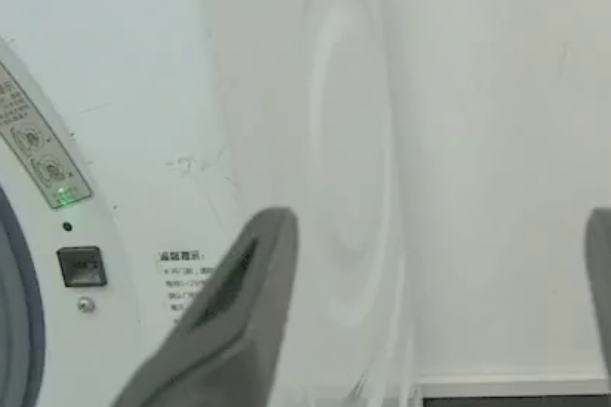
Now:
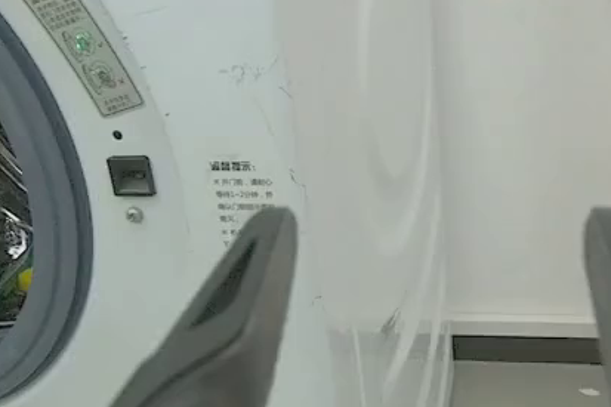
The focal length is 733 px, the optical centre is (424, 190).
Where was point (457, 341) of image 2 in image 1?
[428, 403]
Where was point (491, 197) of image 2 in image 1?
[457, 257]
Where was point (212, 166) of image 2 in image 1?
[161, 256]
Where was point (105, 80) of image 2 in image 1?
[54, 174]
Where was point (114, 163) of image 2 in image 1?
[64, 254]
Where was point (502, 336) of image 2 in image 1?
[473, 398]
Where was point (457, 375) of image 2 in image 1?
out of view
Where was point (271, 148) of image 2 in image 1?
[219, 237]
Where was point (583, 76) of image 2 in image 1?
[541, 135]
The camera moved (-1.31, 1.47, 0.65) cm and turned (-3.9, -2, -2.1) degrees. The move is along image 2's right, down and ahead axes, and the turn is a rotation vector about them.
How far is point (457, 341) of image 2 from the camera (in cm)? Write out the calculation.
In image 1: (428, 403)
Lens distortion: small
With the camera's turn undone = (428, 403) rotated by (3.9, 2, 2.1) degrees = (447, 350)
Parallax in x = 447 − 457 = -10 px
Pixels from centre = 447 − 424 = 23 px
Depth = (focal length × move right − pixels from centre × move ahead) / parallax = (733 × (-1.31) − 23 × 0.65) / (-10) = (-960.23 − 14.95) / (-10) = -975.18 / (-10) = 97.5 cm
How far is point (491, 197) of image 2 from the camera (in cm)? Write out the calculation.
In image 1: (457, 257)
Lens distortion: small
With the camera's turn undone = (457, 257) rotated by (3.9, 2, 2.1) degrees = (481, 209)
Parallax in y = 209 − 197 = 12 px
Pixels from centre = 209 − 190 = 19 px
Depth = (focal length × move down − pixels from centre × move ahead) / parallax = (733 × 1.47 − 19 × 0.65) / 12 = (1077.51 − 12.35) / 12 = 1065.16 / 12 = 88.8 cm
